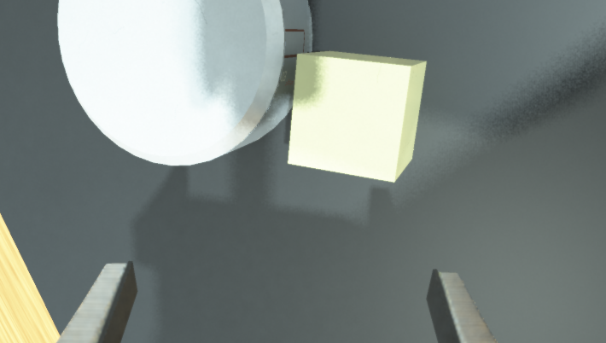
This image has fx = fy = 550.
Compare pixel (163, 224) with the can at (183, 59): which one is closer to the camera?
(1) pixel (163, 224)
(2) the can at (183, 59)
2

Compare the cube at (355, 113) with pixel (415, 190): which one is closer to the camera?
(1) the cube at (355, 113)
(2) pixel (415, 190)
1

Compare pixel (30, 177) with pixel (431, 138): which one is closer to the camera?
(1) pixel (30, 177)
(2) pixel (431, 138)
2

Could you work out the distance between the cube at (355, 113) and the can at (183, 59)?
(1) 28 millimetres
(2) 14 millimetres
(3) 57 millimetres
3

